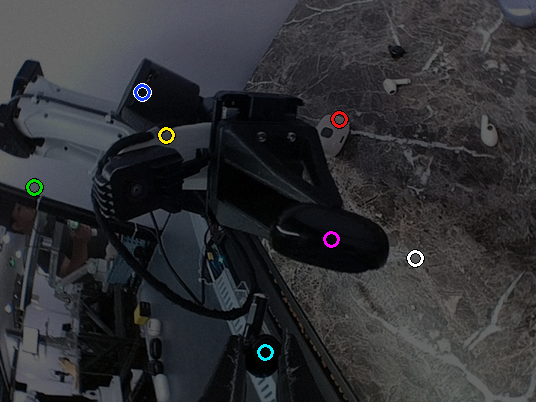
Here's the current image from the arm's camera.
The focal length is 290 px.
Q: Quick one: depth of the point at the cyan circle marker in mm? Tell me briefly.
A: Close to 80 mm.
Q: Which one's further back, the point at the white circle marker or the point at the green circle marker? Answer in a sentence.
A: The point at the green circle marker is deeper.
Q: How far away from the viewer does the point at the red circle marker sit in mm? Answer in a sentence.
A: The point at the red circle marker sits about 323 mm away.
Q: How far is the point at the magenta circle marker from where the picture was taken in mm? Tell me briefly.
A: 104 mm from the camera.
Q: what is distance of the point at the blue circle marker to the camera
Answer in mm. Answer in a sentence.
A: That's 206 mm.
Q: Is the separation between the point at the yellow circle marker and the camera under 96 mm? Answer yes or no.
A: No.
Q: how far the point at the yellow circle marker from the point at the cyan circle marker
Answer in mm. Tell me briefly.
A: Close to 146 mm.
